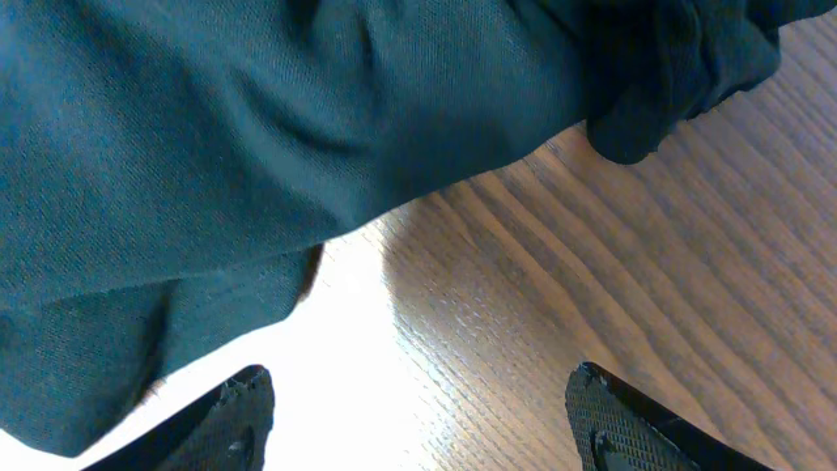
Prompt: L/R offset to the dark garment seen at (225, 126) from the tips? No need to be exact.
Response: Best guess: 6 centimeters left.

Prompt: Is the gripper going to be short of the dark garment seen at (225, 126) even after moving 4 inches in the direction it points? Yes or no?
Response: No

